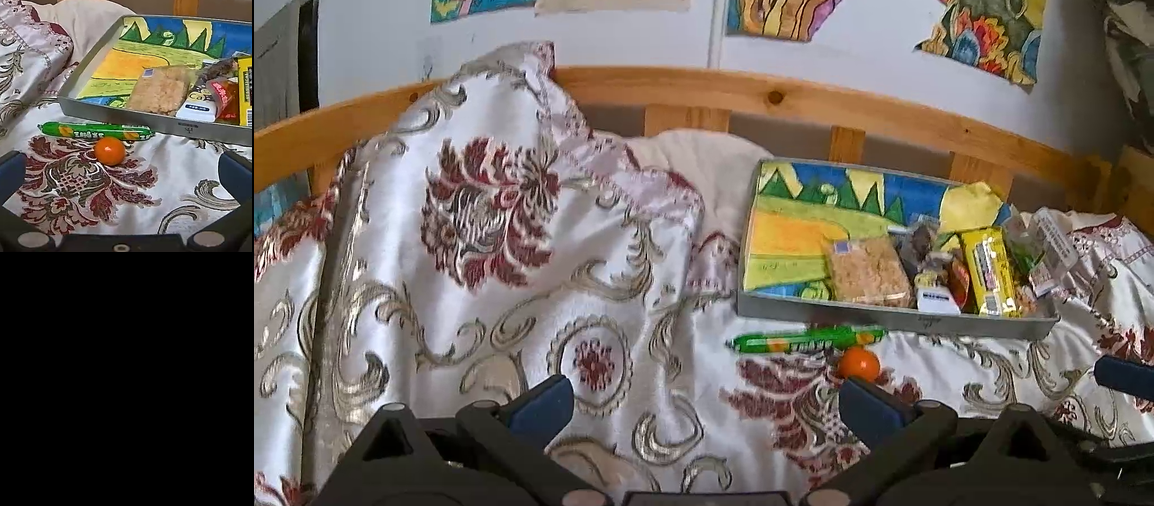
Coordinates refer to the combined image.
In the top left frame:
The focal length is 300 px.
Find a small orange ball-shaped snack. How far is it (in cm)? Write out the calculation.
Location: (109, 150)
Endpoints: (94, 152), (125, 150)
Apparent size = √((125 − 94)² + (152 − 150)²) = 31 px
Real size ≈ 3.4 cm
Distance = focal length × real size ÷ apparent size = 300 × 3.4 ÷ 31 = 32.9 cm
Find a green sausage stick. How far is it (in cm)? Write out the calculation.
Location: (96, 130)
Endpoints: (38, 128), (153, 135)
Apparent size = √((153 − 38)² + (135 − 128)²) = 115 px
Real size ≈ 14.5 cm
Distance = focal length × real size ÷ apparent size = 300 × 14.5 ÷ 115 = 37.8 cm
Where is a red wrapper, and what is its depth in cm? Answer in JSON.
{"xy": [224, 95], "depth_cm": 32.4}
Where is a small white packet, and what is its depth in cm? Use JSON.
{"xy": [198, 107], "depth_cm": 34.2}
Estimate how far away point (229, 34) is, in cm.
50.1
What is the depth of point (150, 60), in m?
0.498
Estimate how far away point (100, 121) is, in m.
0.396
